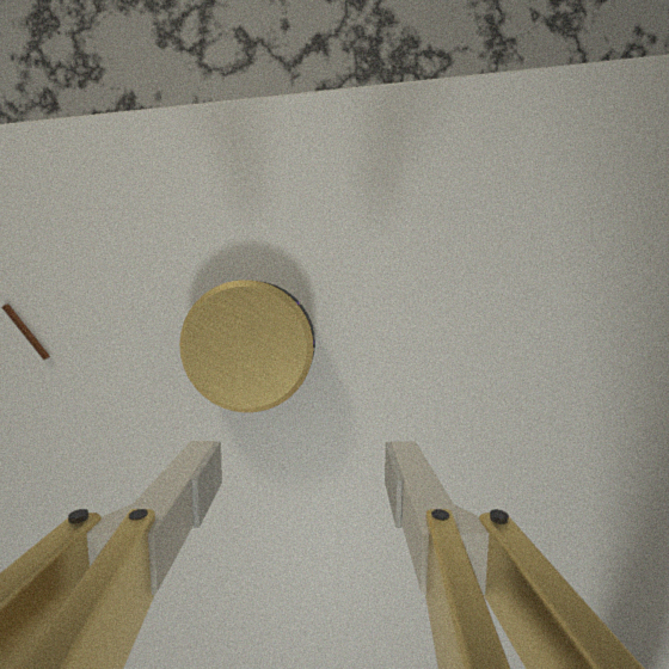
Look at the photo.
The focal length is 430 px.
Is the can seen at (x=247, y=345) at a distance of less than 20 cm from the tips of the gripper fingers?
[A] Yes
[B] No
[A]
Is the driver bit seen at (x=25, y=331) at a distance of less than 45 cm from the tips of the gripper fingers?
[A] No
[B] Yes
[B]
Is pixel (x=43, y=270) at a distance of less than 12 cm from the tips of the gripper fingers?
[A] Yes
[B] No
[B]
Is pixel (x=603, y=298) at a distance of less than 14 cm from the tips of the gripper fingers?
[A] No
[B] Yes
[A]
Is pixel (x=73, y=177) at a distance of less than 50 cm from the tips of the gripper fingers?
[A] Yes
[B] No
[A]
